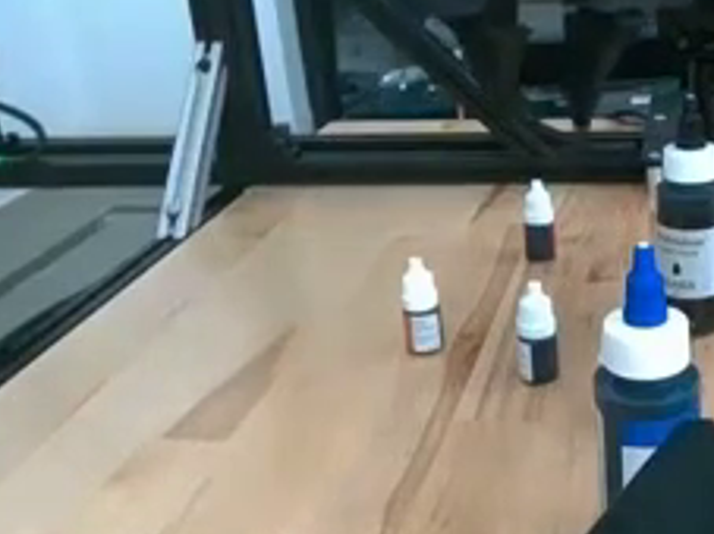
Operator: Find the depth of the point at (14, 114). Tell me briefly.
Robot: Looks like 960 millimeters.
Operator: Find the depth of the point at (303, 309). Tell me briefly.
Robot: Looks like 596 millimeters.
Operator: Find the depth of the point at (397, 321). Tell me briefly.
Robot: Looks like 565 millimeters.
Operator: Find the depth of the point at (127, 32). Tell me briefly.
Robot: Looks like 3868 millimeters.
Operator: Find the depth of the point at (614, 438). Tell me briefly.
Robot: Looks like 314 millimeters.
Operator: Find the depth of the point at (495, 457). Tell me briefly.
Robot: Looks like 424 millimeters.
